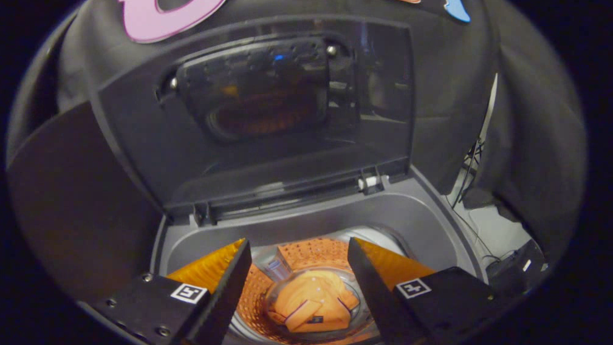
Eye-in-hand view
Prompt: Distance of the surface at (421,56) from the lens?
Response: about 34.5 centimetres

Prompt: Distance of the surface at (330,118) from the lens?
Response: about 21.1 centimetres

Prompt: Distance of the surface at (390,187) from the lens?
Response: about 26.5 centimetres

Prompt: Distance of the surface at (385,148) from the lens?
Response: about 25.2 centimetres

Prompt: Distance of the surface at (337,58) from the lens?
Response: about 16.3 centimetres

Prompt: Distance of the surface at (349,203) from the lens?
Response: about 26.0 centimetres

